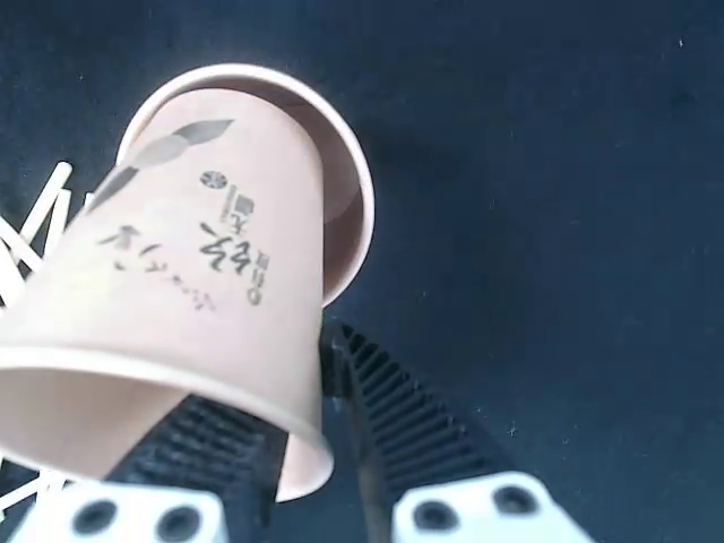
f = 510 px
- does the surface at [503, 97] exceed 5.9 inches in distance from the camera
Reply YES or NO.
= YES
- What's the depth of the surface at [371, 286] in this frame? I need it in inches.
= 9.7
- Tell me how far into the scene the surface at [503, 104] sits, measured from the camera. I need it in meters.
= 0.225
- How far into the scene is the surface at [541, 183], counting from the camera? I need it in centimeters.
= 23.6
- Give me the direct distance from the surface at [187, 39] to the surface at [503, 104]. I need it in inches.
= 5.4
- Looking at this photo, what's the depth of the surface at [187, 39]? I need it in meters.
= 0.213
